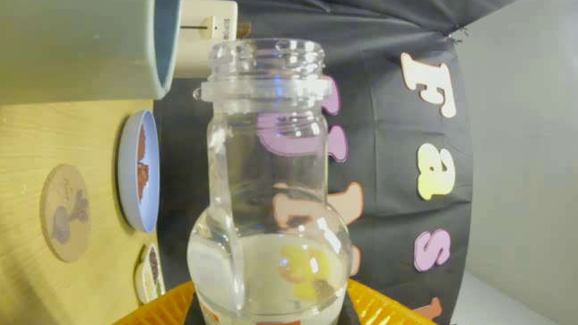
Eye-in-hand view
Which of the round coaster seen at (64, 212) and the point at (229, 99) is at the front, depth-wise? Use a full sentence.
Between the point at (229, 99) and the round coaster seen at (64, 212), the nearer to the camera turns out to be the point at (229, 99).
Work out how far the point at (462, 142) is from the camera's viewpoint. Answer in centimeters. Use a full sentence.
The distance from the camera to the point at (462, 142) is 130.7 centimeters.
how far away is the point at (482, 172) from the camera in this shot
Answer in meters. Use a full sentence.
From the lens, the point at (482, 172) is about 1.404 meters away.
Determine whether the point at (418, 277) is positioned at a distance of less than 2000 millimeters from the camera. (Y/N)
Y.
